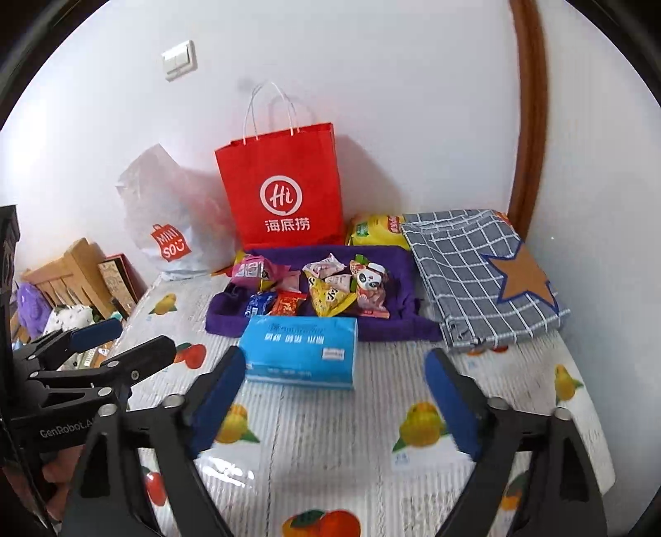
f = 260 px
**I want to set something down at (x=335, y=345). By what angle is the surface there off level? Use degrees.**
7

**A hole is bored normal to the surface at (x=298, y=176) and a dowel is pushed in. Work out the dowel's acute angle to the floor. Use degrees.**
3

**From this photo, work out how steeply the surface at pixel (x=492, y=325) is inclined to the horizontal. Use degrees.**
9

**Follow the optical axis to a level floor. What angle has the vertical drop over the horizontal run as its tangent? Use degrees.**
36

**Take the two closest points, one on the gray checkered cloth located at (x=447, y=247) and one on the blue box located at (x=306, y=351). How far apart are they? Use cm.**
12.2

